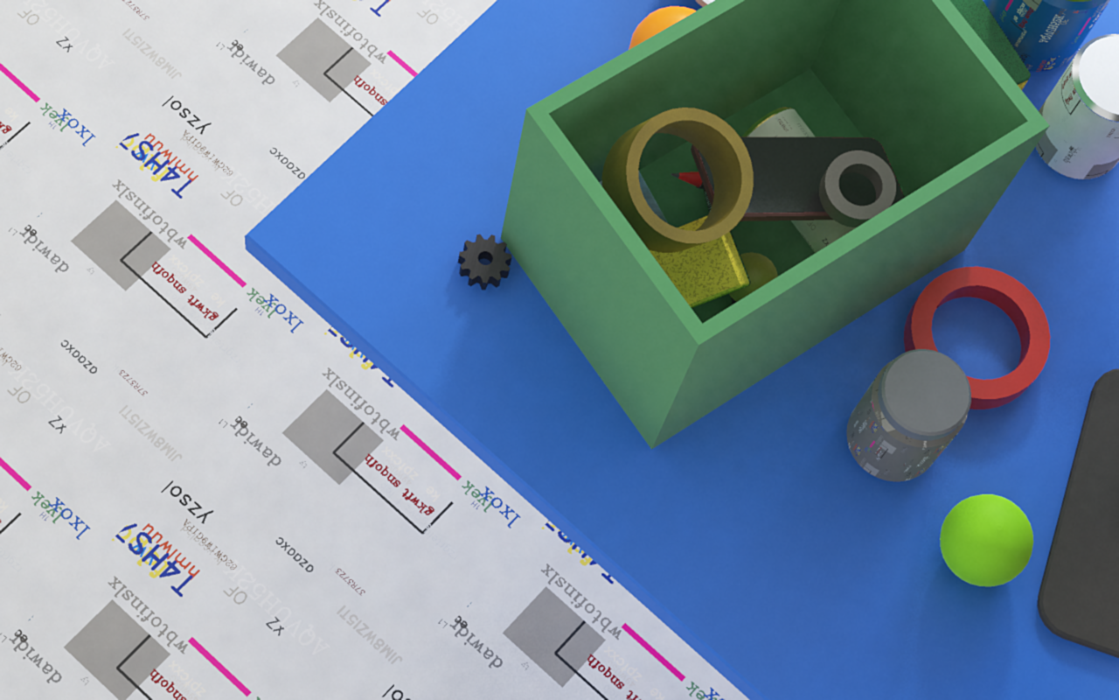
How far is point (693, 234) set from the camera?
5.131ft

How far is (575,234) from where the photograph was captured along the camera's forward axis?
159.8 cm

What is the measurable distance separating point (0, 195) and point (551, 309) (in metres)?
0.888

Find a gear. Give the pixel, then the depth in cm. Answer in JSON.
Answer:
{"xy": [488, 253], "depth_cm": 173.5}

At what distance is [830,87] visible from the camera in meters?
1.815

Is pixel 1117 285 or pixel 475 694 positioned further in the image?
pixel 475 694

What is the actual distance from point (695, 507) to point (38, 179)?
1.008 meters

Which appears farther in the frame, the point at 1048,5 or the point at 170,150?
the point at 170,150

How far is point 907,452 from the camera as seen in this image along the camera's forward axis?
1.649 meters

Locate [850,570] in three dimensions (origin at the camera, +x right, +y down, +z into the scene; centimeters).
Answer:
(21.3, 16.1, 169.0)

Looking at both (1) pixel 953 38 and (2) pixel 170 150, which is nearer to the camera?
(1) pixel 953 38

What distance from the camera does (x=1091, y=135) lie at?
175.0cm

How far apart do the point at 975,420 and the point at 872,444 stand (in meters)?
0.113

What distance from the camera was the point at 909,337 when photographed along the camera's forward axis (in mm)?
1742

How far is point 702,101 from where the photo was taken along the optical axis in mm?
1731

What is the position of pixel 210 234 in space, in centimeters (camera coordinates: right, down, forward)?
(-36.4, -12.1, 241.1)

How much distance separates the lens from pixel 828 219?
5.441ft

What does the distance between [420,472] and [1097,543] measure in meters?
0.835
